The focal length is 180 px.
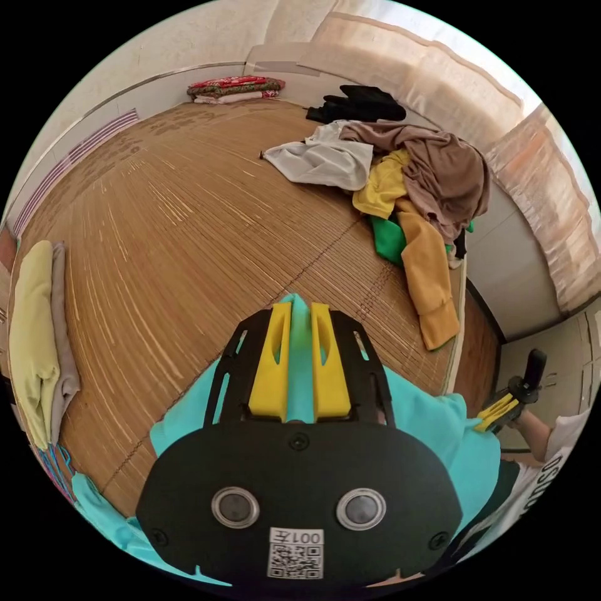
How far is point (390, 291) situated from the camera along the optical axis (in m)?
0.249

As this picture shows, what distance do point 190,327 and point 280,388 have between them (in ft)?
0.512

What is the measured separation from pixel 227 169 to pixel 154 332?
341 mm

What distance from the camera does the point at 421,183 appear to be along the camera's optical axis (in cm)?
25.5

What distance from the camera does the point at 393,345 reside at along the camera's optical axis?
21.5cm

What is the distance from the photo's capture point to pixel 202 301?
186 mm

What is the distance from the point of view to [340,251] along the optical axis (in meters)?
0.256

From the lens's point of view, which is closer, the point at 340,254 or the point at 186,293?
the point at 186,293

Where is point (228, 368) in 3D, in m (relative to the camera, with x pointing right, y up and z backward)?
(-0.036, -0.030, -0.076)

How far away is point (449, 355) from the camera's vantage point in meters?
0.230

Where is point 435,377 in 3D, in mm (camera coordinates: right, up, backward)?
(196, -110, -209)

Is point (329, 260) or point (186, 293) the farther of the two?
point (329, 260)

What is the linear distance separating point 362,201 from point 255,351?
310 mm

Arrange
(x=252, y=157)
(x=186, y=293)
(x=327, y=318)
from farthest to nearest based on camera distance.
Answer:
(x=252, y=157) → (x=186, y=293) → (x=327, y=318)

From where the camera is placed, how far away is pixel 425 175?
0.245m

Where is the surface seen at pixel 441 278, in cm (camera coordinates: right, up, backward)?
(21.3, 4.0, -22.4)

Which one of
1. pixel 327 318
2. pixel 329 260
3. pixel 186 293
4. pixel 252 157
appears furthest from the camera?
pixel 252 157

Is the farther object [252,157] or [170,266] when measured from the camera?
[252,157]

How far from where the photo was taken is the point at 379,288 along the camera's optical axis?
0.806 feet

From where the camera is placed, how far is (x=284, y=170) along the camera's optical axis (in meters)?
0.308

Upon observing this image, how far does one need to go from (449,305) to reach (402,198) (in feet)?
0.691

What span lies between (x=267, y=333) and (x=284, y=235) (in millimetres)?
191

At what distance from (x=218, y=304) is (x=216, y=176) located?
0.918 ft
